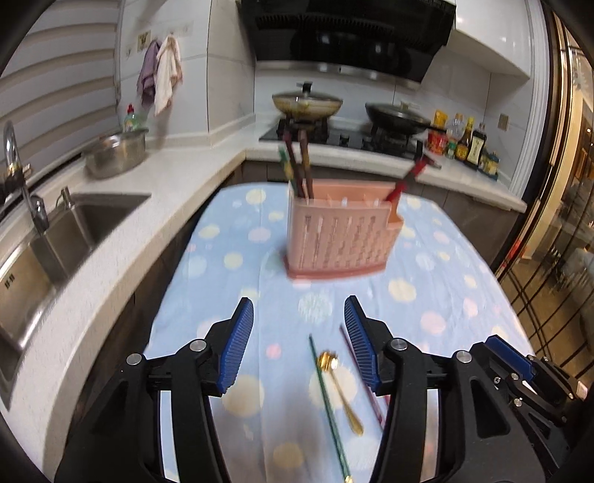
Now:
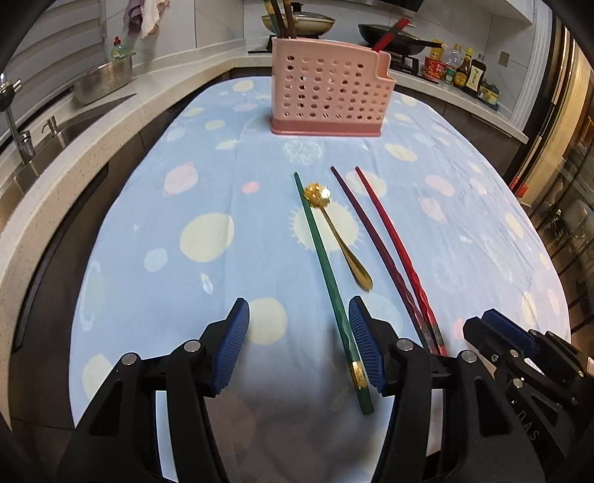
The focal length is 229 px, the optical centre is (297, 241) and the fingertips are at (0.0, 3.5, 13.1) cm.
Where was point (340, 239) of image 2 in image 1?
[343, 397]
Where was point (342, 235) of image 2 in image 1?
[345, 394]
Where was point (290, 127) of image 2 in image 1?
[304, 275]
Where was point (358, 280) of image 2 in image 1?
[354, 430]
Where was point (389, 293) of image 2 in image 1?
[375, 435]
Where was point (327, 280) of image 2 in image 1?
[332, 430]
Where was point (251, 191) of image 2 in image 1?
[274, 355]
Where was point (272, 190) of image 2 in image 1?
[291, 353]
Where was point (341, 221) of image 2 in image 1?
[345, 382]
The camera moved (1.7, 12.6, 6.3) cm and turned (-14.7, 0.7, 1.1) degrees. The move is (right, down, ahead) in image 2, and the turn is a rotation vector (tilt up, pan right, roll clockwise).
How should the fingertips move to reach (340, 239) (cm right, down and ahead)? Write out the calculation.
Match in image 1: (343, 397)
Lens distortion: too large to triangulate
Estimated depth ~ 20.2 cm
Right of the camera = (x - centre x) * depth / focal length = (340 - 297) * 20.2 / 229 = 3.8 cm
Down from the camera = (y - centre y) * depth / focal length = (239 - 241) * 20.2 / 229 = -0.2 cm
Offset = (right, down, depth) - fingertips = (3.8, -0.2, 20.2) - (0.0, 3.5, 13.1) = (3.8, -3.7, 7.1) cm
If I closed now, would that point be between the fingertips? no
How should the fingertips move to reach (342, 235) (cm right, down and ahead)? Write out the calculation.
Match in image 1: (345, 394)
Lens distortion: too large to triangulate
Estimated depth ~ 20.5 cm
Right of the camera = (x - centre x) * depth / focal length = (342 - 297) * 20.5 / 229 = 4.0 cm
Down from the camera = (y - centre y) * depth / focal length = (235 - 241) * 20.5 / 229 = -0.5 cm
Offset = (right, down, depth) - fingertips = (4.0, -0.5, 20.5) - (0.0, 3.5, 13.1) = (4.0, -4.0, 7.4) cm
If I closed now, would that point be between the fingertips? no
